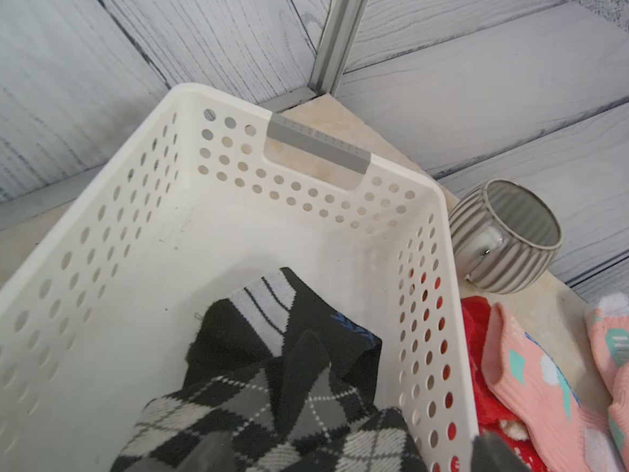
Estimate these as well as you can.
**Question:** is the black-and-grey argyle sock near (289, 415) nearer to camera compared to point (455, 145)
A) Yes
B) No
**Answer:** A

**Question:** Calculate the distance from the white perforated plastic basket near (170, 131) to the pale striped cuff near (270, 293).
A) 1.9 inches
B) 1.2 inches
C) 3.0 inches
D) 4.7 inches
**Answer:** D

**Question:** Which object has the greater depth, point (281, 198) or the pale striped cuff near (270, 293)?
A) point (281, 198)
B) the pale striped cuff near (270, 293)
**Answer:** A

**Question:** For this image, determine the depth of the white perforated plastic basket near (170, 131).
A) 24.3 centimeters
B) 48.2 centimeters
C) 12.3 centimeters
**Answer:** A

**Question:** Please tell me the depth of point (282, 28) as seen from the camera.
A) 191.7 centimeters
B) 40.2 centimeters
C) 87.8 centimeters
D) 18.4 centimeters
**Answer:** B

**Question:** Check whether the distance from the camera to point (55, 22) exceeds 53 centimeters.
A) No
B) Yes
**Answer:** A

